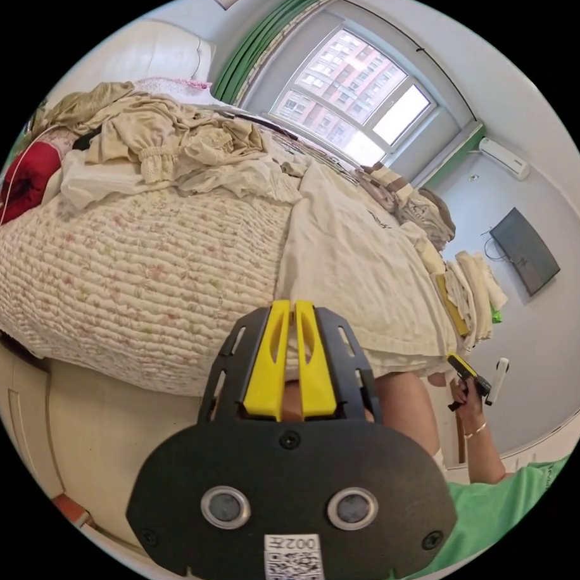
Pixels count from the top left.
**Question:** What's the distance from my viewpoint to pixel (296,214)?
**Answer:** About 28.2 centimetres.

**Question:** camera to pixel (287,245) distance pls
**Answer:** I'd estimate 23.5 centimetres.

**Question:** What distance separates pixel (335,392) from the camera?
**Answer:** 6.2 centimetres, roughly.

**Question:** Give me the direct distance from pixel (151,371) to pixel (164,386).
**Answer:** I'd say 4.0 centimetres.

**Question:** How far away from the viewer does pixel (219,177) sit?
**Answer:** Maybe 20.0 centimetres.

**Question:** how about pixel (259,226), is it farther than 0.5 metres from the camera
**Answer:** No

